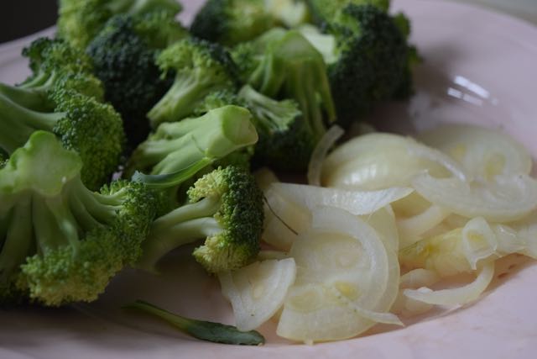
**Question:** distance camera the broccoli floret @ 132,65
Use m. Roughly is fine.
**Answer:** The broccoli floret @ 132,65 is at a depth of 0.43 meters.

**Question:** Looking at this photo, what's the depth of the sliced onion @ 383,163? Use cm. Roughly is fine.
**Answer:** From the lens, the sliced onion @ 383,163 is about 41 centimeters away.

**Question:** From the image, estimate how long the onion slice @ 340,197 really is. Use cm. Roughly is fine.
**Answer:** The real-world length of the onion slice @ 340,197 comes to approximately 5 centimeters.

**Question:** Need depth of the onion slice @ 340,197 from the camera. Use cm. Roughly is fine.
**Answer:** Seen from the camera, the onion slice @ 340,197 lies at a depth of 39 centimeters.

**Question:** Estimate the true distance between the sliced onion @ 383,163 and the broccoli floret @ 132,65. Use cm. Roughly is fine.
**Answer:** The direct distance between the sliced onion @ 383,163 and the broccoli floret @ 132,65 works out to 11 centimeters.

